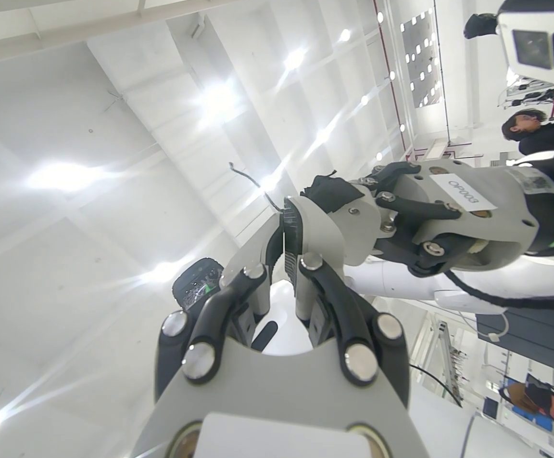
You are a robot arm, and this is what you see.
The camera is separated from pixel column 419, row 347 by 498 cm.
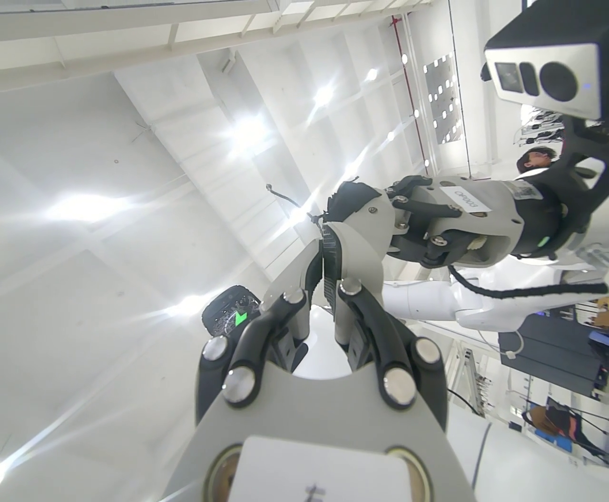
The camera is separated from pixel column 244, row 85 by 281 cm.
